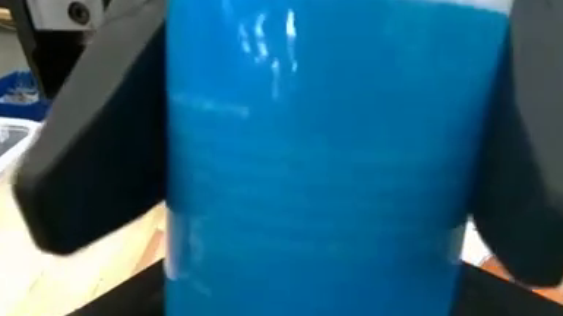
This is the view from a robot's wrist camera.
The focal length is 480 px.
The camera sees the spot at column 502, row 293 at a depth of 8.2 centimeters.
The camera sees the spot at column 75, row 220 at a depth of 5.5 centimeters.
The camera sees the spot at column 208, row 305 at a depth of 6.4 centimeters.
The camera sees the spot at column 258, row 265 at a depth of 6.0 centimeters.
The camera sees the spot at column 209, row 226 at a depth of 6.2 centimeters.
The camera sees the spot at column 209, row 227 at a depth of 6.2 centimeters.
